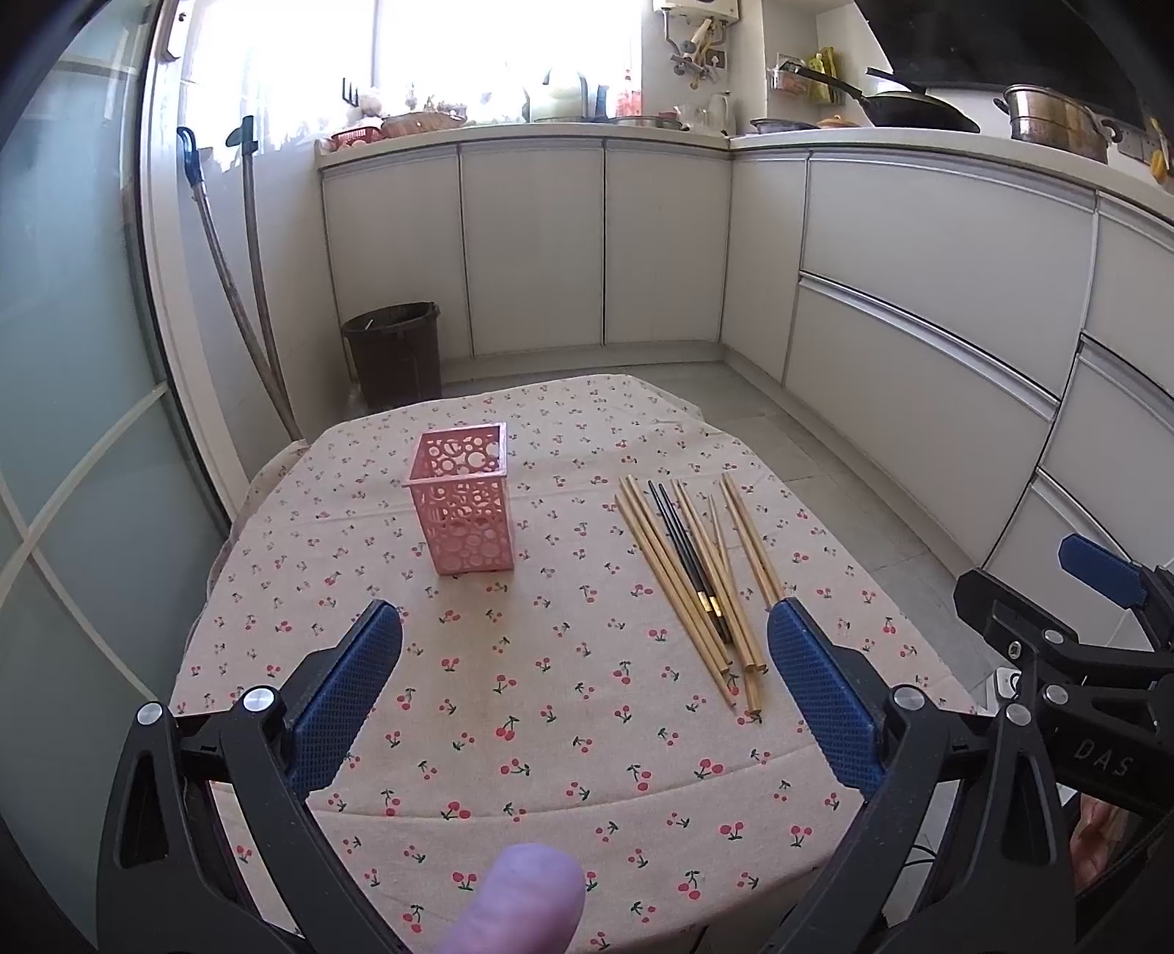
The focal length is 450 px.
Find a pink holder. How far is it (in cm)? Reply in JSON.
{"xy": [464, 508], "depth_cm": 32.9}
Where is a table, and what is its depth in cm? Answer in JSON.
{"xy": [558, 734], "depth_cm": 25.1}
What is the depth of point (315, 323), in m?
0.973
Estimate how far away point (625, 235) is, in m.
1.191
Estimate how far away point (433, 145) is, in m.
0.925
